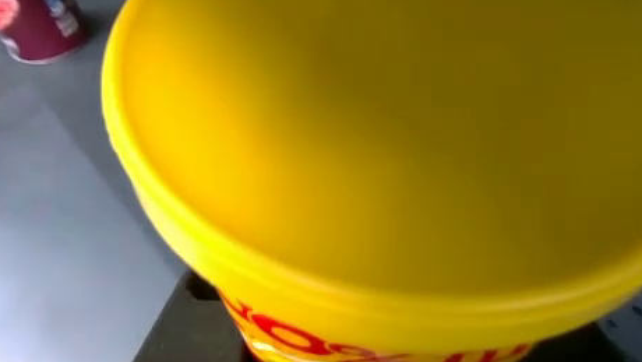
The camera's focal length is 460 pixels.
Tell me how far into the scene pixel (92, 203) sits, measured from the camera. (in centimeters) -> 29.2 cm.
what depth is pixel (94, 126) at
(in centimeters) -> 32.9 cm.
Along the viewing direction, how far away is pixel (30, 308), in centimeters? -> 25.3 cm.
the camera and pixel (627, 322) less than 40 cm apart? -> Yes.
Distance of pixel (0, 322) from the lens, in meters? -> 0.249 m.
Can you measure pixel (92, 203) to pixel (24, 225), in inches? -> 1.7 in.
